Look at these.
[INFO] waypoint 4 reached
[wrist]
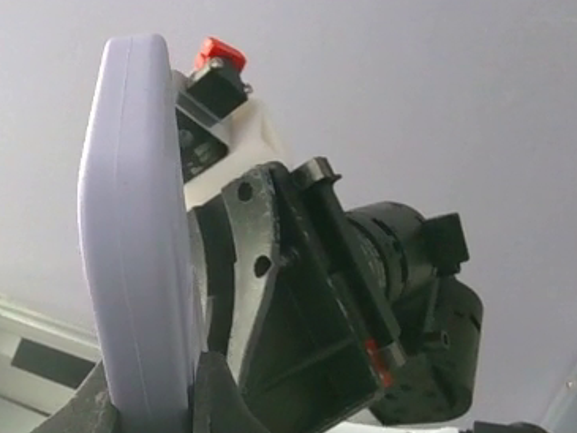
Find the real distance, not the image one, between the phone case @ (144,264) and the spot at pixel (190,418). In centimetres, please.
3 cm
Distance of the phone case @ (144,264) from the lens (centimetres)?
9 cm
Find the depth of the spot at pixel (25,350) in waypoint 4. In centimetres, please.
100 cm
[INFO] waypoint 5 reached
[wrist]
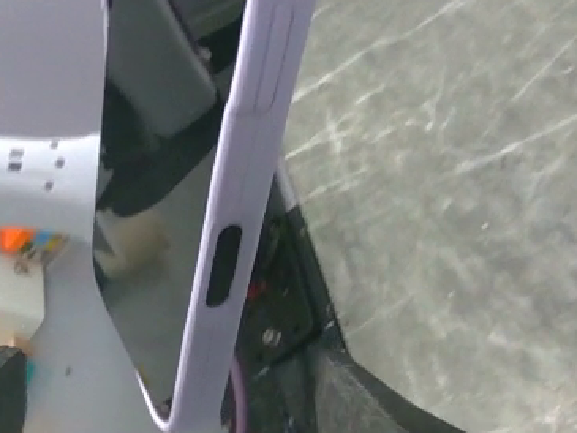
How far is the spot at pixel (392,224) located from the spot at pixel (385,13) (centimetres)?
19 cm
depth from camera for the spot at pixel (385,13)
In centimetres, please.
57 cm
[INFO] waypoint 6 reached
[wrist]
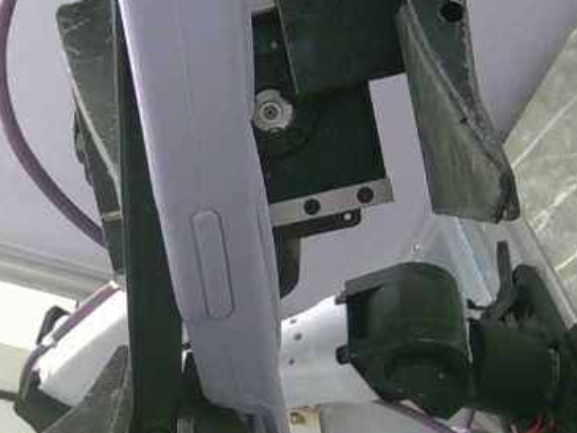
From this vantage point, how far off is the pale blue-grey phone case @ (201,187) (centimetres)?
9 cm
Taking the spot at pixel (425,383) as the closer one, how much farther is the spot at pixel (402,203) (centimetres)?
34 cm
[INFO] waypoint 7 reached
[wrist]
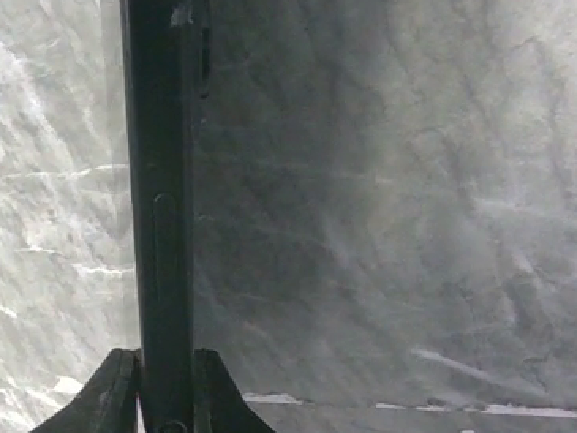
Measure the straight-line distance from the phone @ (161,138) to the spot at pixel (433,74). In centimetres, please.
5 cm
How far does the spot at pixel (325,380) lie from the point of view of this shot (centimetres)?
15 cm
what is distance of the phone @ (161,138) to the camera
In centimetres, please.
10 cm
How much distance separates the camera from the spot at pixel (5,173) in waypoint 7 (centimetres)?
19 cm
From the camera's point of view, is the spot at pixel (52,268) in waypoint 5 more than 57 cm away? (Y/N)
Y
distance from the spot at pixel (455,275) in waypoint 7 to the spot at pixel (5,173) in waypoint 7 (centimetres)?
13 cm
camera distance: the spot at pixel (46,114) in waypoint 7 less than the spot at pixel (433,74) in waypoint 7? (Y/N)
N
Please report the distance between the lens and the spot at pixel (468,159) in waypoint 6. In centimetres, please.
20 cm
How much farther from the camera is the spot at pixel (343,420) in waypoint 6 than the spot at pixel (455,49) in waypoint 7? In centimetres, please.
73 cm
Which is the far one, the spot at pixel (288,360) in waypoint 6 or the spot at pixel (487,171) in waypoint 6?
the spot at pixel (288,360) in waypoint 6
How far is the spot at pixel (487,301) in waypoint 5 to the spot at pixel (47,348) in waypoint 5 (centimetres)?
58 cm
